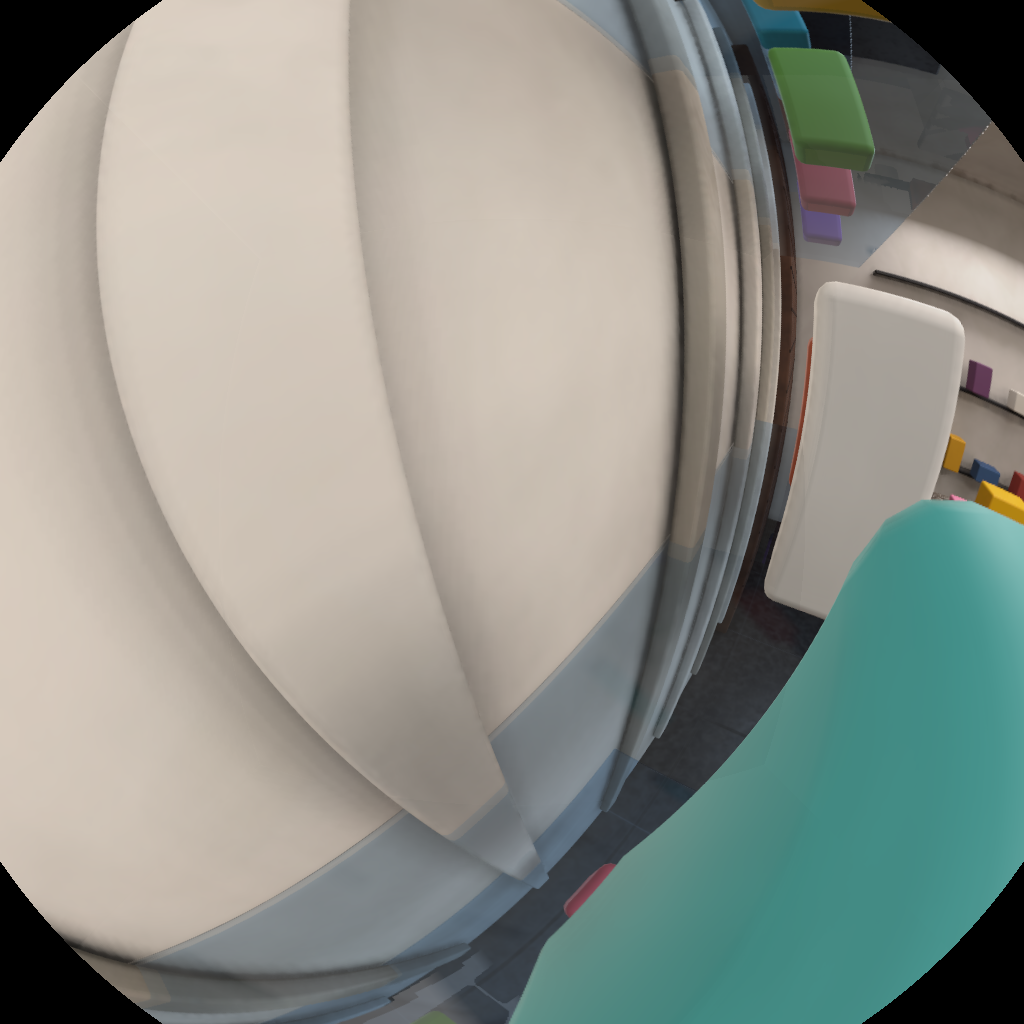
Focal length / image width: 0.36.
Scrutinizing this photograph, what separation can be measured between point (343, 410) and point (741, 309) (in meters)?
0.68

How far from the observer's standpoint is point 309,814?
0.402 ft

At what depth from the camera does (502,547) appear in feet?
0.58

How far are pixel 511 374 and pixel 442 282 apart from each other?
5.0 centimetres

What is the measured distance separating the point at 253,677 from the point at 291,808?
0.284 ft

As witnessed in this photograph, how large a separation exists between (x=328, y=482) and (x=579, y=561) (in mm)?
195

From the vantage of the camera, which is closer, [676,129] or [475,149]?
[475,149]

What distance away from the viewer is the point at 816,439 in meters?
0.20

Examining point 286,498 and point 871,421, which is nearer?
point 286,498

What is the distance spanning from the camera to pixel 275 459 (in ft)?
0.20

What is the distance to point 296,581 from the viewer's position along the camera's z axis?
0.232 feet

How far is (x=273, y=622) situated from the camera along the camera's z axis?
6.8cm

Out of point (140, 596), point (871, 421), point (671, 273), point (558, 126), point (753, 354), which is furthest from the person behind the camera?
point (753, 354)

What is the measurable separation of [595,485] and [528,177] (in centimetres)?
17.9

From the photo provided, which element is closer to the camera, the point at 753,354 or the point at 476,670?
the point at 476,670

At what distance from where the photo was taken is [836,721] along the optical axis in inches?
0.68

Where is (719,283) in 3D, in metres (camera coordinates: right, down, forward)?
(0.178, -0.196, 0.245)

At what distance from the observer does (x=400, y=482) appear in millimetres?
86

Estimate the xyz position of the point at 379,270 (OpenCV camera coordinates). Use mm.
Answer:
(-41, -75, 94)

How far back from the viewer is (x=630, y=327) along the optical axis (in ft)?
0.70

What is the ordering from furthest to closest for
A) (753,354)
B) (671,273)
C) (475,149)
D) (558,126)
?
1. (753,354)
2. (671,273)
3. (558,126)
4. (475,149)

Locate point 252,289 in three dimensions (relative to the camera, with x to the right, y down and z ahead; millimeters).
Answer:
(-46, -40, 47)

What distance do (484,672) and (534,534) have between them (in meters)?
0.08
